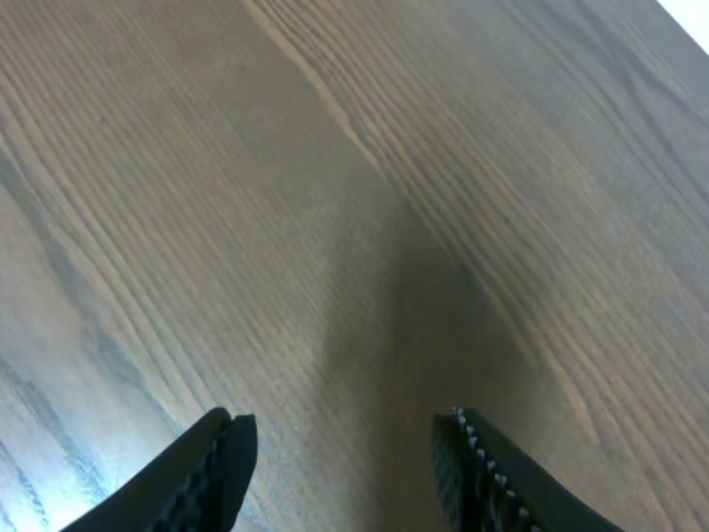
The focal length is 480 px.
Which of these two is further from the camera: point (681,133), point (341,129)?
Point (681,133).
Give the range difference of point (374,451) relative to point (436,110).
Roughly -8.4 centimeters.
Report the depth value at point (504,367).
Roughly 30.1 centimeters.
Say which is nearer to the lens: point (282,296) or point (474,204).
Point (282,296).
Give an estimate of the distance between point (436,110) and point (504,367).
Roughly 18.6 centimeters.
